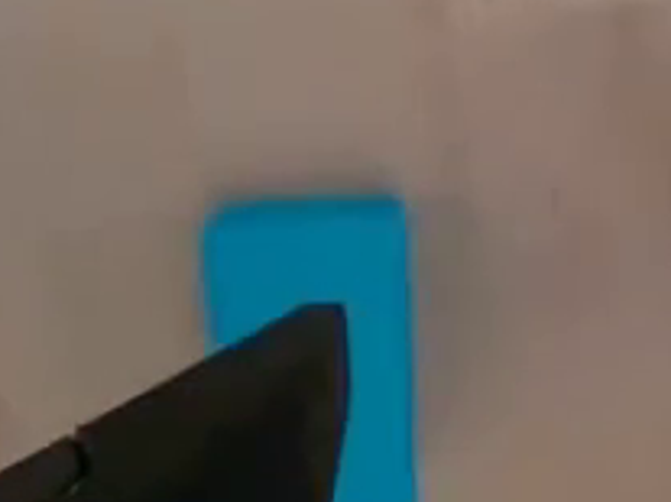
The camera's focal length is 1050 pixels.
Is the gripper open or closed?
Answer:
It's not possible to tell, because only one dark finger is clearly in view.
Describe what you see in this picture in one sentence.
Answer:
A dark gripper finger reaches in from the lower left over a blue rectangular object lying on a blurry beige-brown surface.
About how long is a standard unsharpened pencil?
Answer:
A standard unsharpened pencil is about 19 centimetres long.
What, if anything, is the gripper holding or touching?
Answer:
Possibly a blue rectangular object; contact is unclear
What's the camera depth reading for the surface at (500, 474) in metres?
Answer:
0.223 m.
